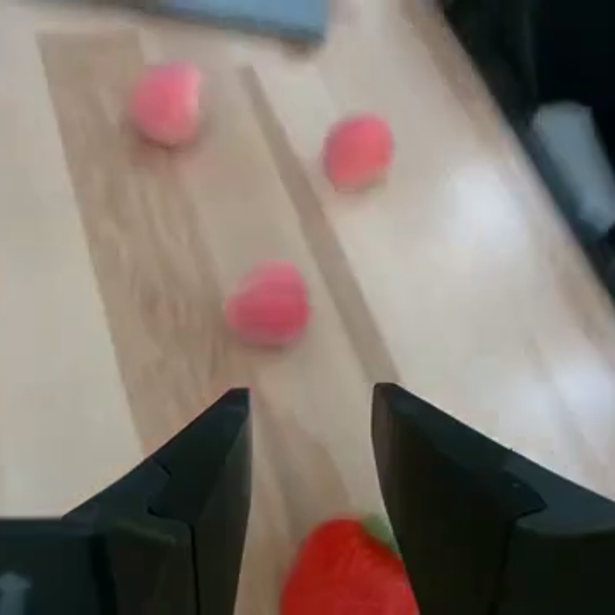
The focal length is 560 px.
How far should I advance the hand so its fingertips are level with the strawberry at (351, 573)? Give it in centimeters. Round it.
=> 4 centimeters
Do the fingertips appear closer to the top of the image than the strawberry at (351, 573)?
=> Yes
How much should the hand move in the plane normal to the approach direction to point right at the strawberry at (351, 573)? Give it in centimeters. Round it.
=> Right: 2 centimeters, down: 8 centimeters
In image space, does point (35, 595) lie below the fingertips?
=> Yes
